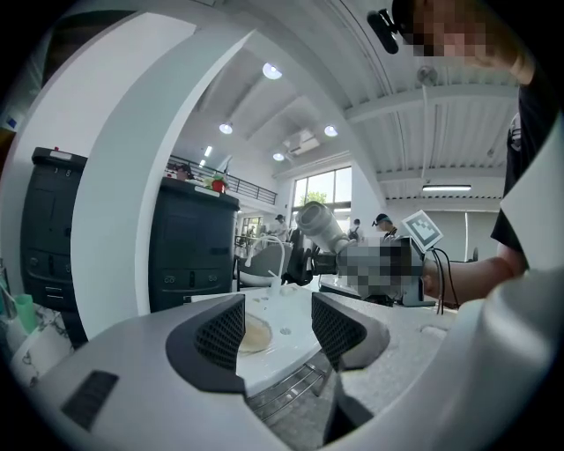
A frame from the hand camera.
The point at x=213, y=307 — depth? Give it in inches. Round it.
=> 3 in.
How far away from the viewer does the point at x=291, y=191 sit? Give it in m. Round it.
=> 7.37 m.
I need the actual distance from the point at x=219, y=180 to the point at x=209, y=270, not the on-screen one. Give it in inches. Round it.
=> 20 in.
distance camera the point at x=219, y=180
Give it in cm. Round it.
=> 68 cm.
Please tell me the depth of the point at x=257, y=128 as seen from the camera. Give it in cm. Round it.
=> 497 cm.
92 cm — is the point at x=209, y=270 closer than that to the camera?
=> Yep.
